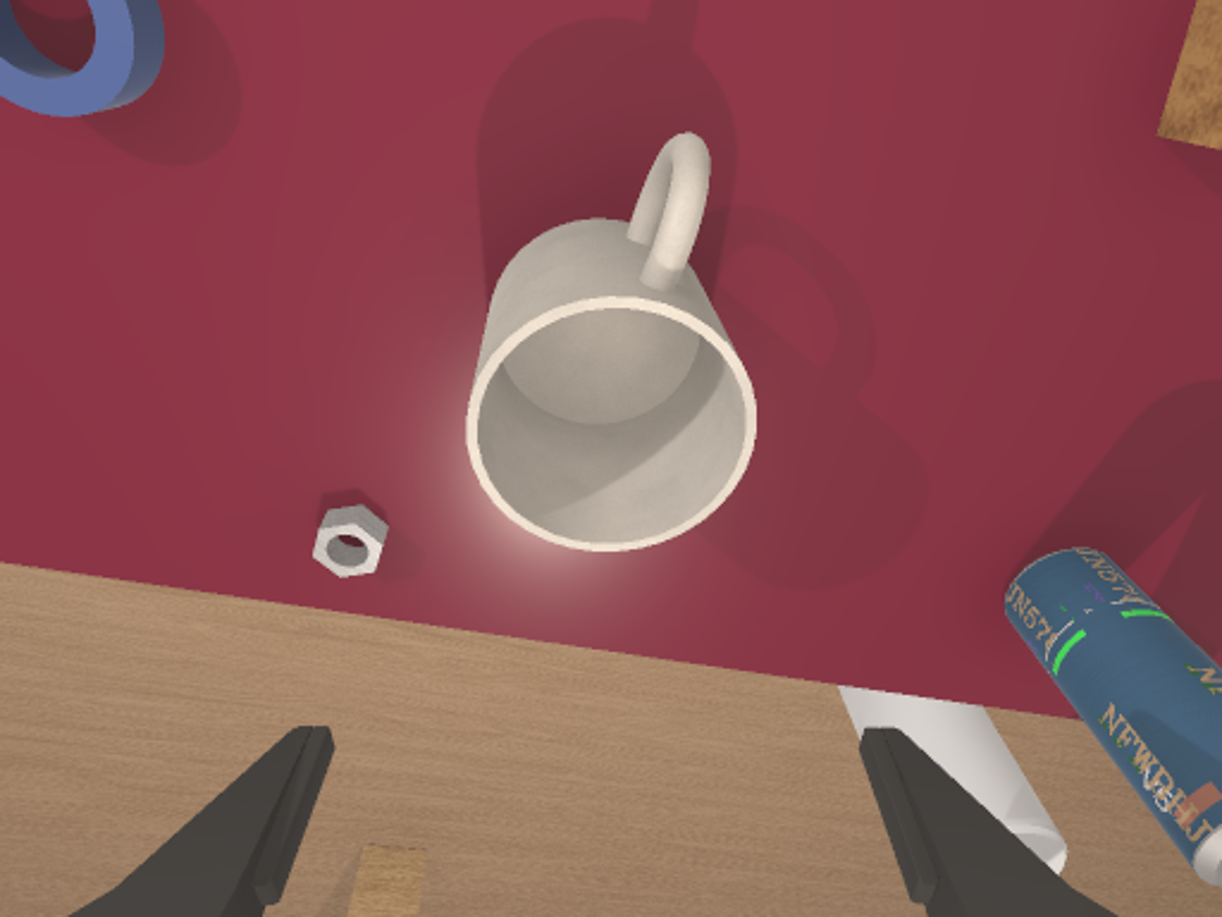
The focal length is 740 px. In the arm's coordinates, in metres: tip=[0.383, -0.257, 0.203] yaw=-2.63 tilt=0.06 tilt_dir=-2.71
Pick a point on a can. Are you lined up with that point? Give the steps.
Can: pixel (1132, 688)
Going straight down, the gripper lands at: (572, 296)
Offset right in the picture ≈ 0.211 m
Offset up in the picture ≈ -0.132 m
Picture right, in the arm's axes = (cos(yaw), sin(yaw)) = (cos(-2.63), sin(-2.63)) = (-0.872, -0.490)
Picture up, in the arm's axes = (-sin(yaw), cos(yaw)) = (0.490, -0.872)
Move = offset right × picture right + offset up × picture up = 0.211 × (-0.872, -0.490) + (-0.132) × (0.490, -0.872) = (-0.249, 0.012) m
New position = tip + move = (0.383, -0.257) + (-0.249, 0.012) = (0.134, -0.245) m
Length of the move = √((-0.249)² + 0.012²) = 0.249 m
Lined up (within 0.02 m)? 0.249 ≥ 0.02, so no
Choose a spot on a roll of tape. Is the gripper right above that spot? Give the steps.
Roll of tape: pixel (108, 72)
Going straight down, the gripper lands at: (572, 296)
Offset right in the picture ≈ -0.129 m
Offset up in the picture ≈ 0.070 m
Picture right, in the arm's axes = (cos(yaw), sin(yaw)) = (cos(-2.63), sin(-2.63)) = (-0.872, -0.490)
Picture up, in the arm's axes = (-sin(yaw), cos(yaw)) = (0.490, -0.872)
Move = offset right × picture right + offset up × picture up = -0.129 × (-0.872, -0.490) + 0.070 × (0.490, -0.872) = (0.147, 0.002) m
New position = tip + move = (0.383, -0.257) + (0.147, 0.002) = (0.530, -0.255) m
Length of the move = √(0.147² + 0.002²) = 0.147 m
Lined up (within 0.02 m)? 0.147 ≥ 0.02, so no
